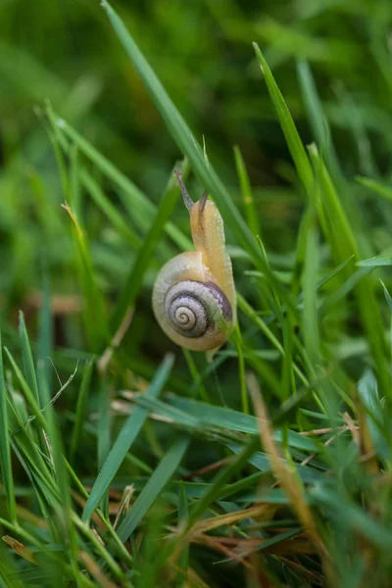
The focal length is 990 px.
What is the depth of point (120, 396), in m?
0.148
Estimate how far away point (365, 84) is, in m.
0.189
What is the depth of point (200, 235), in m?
0.136
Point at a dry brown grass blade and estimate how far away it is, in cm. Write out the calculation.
Position in the image: (286, 473)
Opposite edges: (247, 377), (333, 583)
Apparent size = √((333 − 247)² + (583 − 377)²) = 223 px
True size ≈ 2.4 cm
Depth = focal length × true size / apparent size = 990 × 2.4 / 223 = 10.7 cm
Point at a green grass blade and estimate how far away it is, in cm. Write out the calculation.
Position in the image: (144, 254)
Opposite edges: (113, 332), (185, 162)
Apparent size = √((185 − 113)² + (332 − 162)²) = 185 px
True size ≈ 2.7 cm
Depth = focal length × true size / apparent size = 990 × 2.7 / 185 = 14.4 cm
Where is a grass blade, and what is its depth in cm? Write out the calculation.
Position in the image: (126, 439)
Opposite edges: (83, 519), (171, 357)
Apparent size = √((171 − 83)² + (519 − 357)²) = 184 px
True size ≈ 2.3 cm
Depth = focal length × true size / apparent size = 990 × 2.3 / 184 = 12.4 cm
